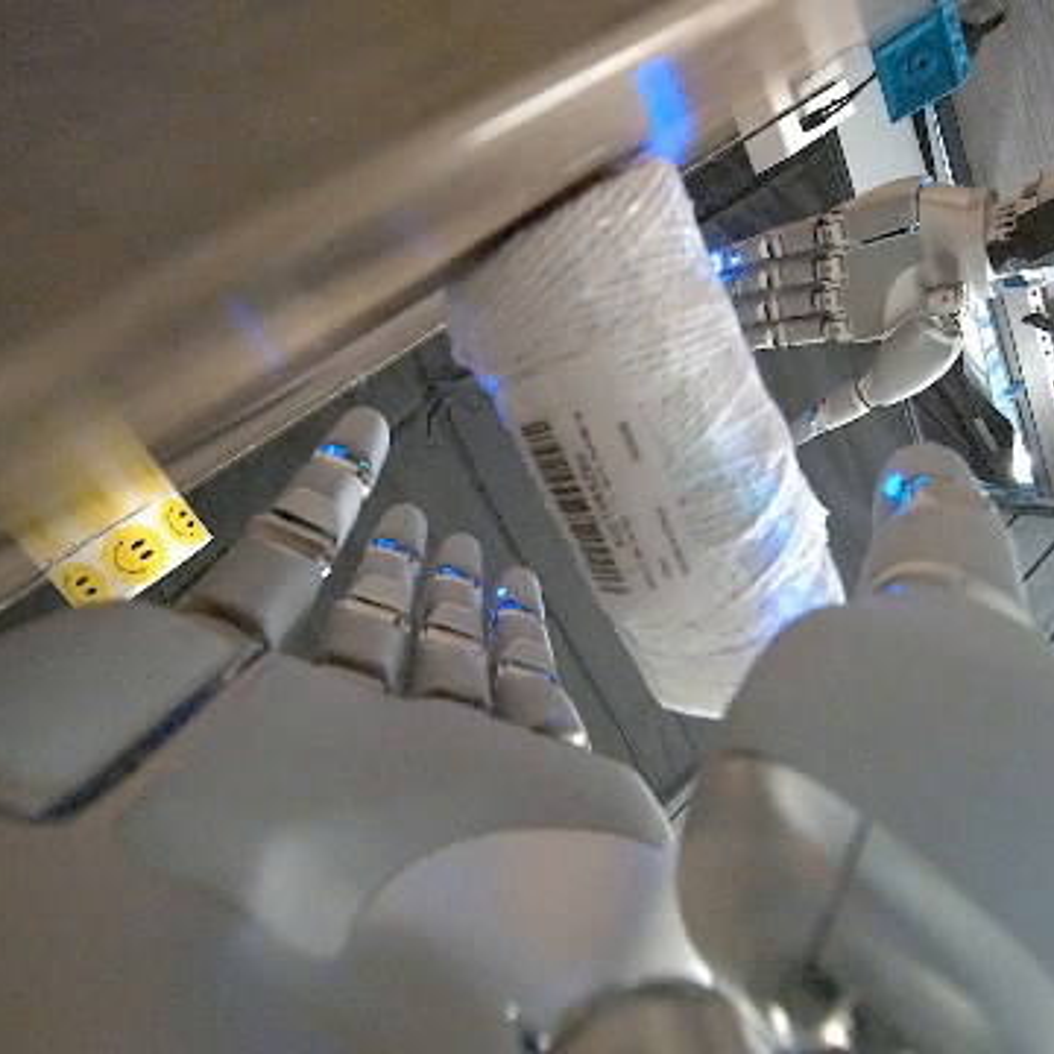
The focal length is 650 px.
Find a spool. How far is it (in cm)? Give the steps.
Pixel: (666, 484)
Opposite edges: (551, 510), (764, 387)
Apparent size = √((764 − 551)² + (510 − 387)²) = 246 px
Actual size ≈ 4.6 cm
Distance = focal length × actual size / apparent size = 650 × 4.6 / 246 = 12.2 cm
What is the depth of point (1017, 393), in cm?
222.0
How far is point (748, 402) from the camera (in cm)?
12.0
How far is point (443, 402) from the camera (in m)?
0.866
